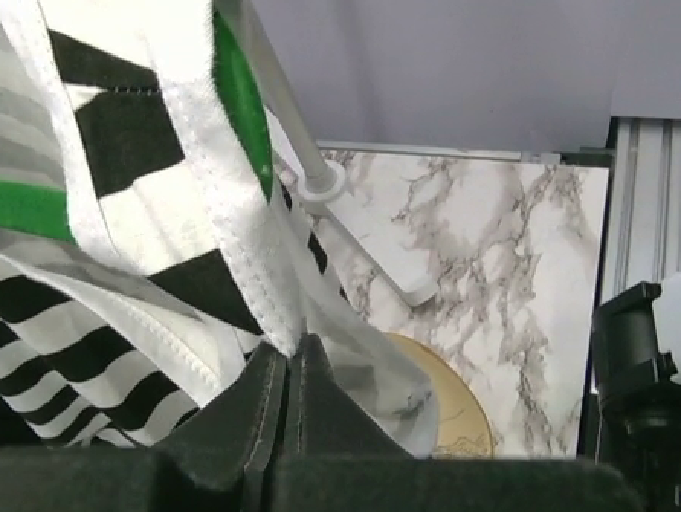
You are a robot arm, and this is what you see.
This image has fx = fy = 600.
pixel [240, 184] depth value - 119 mm
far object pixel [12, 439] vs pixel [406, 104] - Pixel [406, 104]
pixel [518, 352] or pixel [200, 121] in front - Pixel [200, 121]
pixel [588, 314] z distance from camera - 527 mm
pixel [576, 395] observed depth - 491 mm
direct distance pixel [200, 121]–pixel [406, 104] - 608 mm
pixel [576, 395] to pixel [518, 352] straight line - 58 mm
